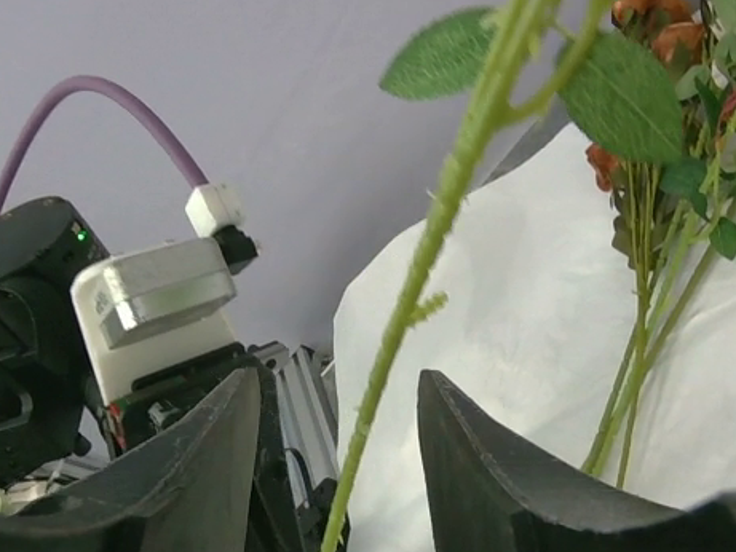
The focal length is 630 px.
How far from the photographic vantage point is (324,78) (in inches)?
25.42

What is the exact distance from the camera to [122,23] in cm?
57.3

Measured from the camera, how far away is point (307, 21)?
61.3 cm

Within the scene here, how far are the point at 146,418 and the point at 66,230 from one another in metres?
0.095

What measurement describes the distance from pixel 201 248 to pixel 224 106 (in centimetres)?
45.6

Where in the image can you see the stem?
(435, 240)

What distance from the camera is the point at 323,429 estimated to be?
68.0 centimetres

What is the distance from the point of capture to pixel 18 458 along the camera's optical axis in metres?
0.323

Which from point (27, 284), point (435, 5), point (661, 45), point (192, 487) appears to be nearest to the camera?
point (192, 487)

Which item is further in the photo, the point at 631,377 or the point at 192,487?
the point at 631,377

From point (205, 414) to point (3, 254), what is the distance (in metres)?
0.205

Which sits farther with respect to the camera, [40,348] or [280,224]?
[280,224]

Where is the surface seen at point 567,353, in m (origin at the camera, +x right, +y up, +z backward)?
(0.155, -0.060, -0.488)

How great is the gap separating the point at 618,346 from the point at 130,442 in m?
0.355

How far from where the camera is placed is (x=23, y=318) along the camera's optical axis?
273 millimetres

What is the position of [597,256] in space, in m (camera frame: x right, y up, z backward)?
(0.186, 0.016, -0.511)

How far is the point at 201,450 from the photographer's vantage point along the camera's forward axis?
3.64 inches

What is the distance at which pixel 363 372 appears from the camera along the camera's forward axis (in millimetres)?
672
